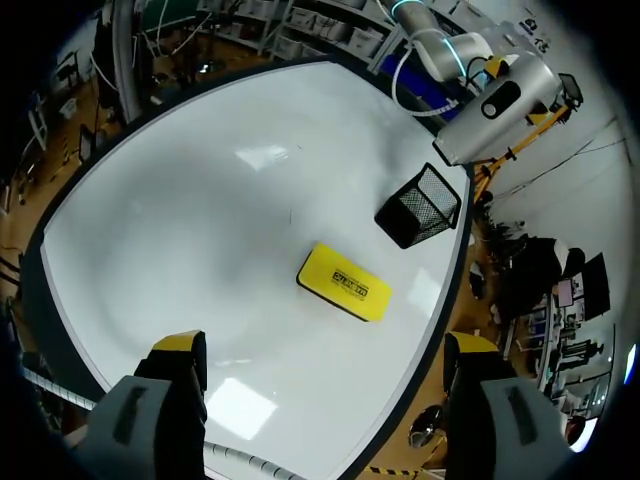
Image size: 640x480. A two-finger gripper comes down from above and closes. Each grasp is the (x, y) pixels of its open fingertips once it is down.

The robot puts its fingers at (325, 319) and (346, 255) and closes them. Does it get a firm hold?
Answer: Yes

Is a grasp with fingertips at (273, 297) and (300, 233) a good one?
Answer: No

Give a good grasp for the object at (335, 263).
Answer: [[318, 316], [354, 259]]

